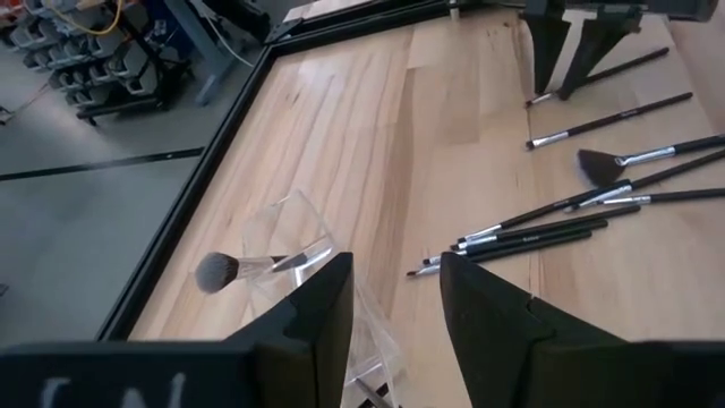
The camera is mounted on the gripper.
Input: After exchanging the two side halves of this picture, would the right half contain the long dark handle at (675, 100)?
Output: No.
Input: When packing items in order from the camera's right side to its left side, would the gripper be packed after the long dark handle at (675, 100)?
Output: Yes.
